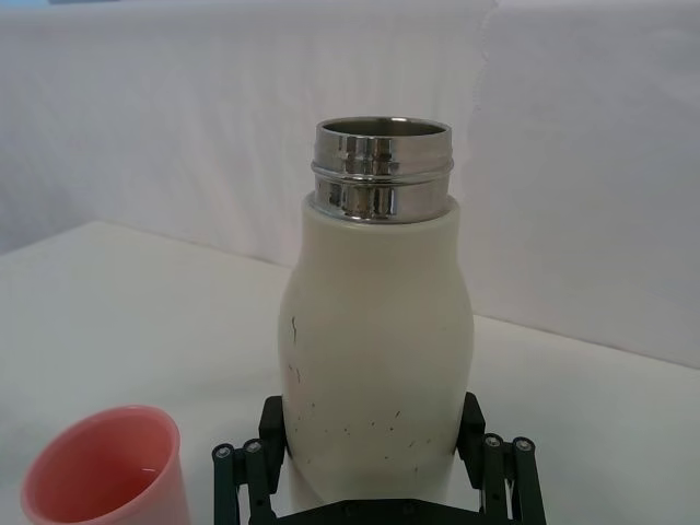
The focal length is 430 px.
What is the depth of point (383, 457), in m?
0.137
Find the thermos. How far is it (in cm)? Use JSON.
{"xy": [375, 350], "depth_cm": 12.0}
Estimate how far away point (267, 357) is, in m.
0.402
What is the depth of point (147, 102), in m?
0.525
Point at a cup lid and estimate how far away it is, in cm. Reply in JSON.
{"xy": [105, 467], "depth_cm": 23.6}
